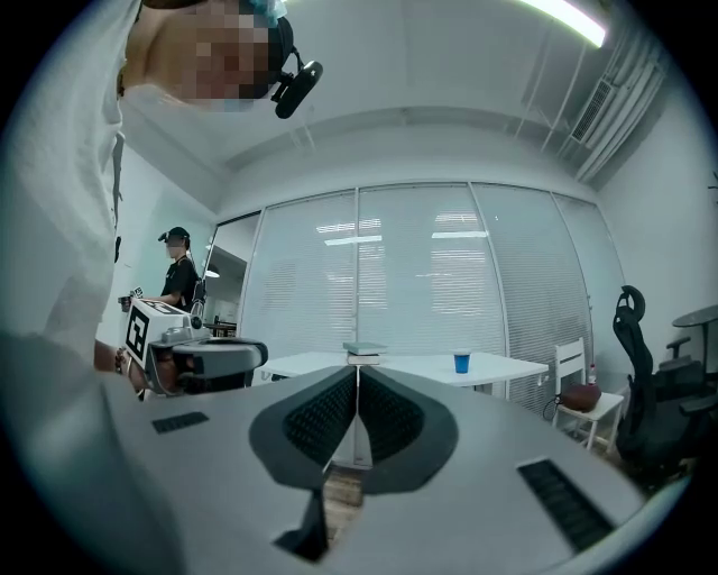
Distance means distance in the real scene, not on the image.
The vector from point <366, 309> to point <344, 137> has a length of 2.2 metres.
Seen from the camera, point <397, 175> lies at a depth of 1.5 metres.
Point <344, 137> is at a depth of 1.8 metres.
The distance separating point <445, 294> and point <349, 176> is roughly 1.5 metres.
Measured from the camera, point <366, 309> is 1.2 metres away.
The distance between the camera and point <257, 216> comes out to 1.8 metres.
